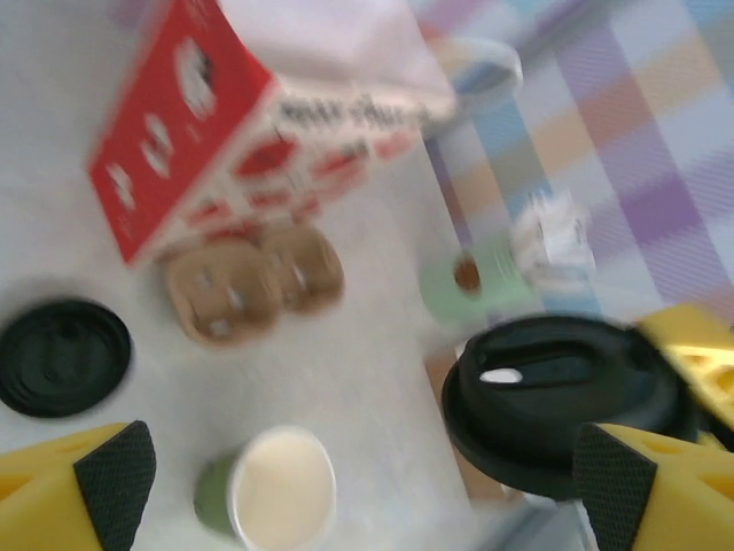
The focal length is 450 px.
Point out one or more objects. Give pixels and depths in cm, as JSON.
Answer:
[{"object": "takeout coffee cup", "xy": [281, 494], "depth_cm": 37.2}, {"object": "brown cup carrier", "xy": [252, 276], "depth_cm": 46.5}, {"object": "black lid", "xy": [568, 402], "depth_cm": 14.4}]

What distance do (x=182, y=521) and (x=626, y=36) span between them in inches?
34.15

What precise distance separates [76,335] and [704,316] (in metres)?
0.40

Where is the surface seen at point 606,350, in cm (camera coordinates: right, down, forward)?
(8.7, 2.6, 15.8)

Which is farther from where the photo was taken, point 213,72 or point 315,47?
point 315,47

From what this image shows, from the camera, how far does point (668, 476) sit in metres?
0.07

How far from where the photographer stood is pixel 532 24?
2.408 ft

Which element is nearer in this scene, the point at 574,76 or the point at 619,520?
the point at 619,520

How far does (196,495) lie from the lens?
0.39 m

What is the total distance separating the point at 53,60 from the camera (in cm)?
43.6

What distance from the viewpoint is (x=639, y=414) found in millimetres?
141

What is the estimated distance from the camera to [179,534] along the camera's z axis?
37.0 centimetres

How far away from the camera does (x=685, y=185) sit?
654mm

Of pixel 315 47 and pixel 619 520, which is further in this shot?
pixel 315 47

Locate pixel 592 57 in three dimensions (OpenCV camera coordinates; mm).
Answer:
(378, -357, 727)

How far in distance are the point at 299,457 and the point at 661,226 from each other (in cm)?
63.4

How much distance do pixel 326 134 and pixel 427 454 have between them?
0.44 m

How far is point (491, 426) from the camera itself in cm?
14.7
